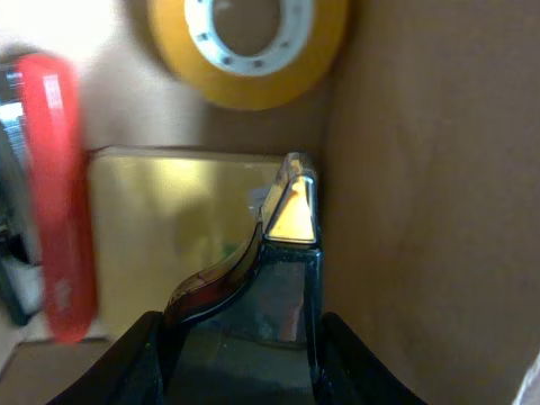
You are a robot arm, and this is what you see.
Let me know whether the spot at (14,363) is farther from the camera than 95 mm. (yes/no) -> yes
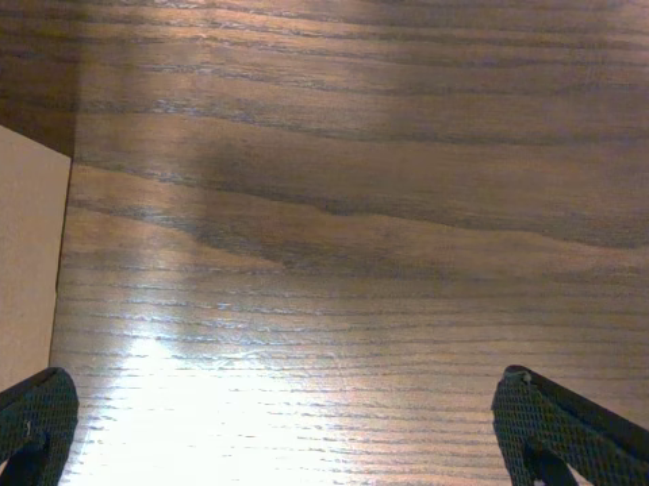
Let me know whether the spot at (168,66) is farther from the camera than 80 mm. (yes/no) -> yes
